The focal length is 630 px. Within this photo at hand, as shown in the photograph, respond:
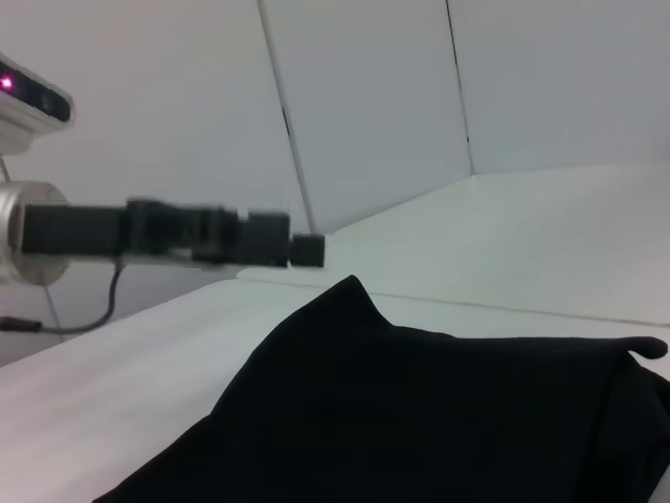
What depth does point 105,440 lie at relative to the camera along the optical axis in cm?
47.4

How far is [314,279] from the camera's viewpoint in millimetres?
787

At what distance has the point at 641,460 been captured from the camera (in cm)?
30.4

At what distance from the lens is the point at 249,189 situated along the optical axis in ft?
3.211

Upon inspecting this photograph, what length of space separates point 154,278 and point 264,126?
283 mm

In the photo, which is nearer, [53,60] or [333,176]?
[53,60]

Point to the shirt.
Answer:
[441,418]

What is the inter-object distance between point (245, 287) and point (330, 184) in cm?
30.4

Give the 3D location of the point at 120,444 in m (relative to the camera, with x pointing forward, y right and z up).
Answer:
(0.460, -0.158, -0.138)

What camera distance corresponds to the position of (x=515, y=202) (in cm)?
94.9

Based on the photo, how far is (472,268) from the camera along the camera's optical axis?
686mm

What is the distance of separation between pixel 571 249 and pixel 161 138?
1.857ft

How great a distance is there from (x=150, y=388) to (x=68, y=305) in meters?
0.377

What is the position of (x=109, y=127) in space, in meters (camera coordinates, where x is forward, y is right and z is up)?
(0.859, -0.311, 0.169)

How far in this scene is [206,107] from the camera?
0.926m

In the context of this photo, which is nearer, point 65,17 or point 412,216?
point 65,17

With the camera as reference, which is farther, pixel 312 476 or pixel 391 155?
pixel 391 155

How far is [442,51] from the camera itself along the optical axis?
1158mm
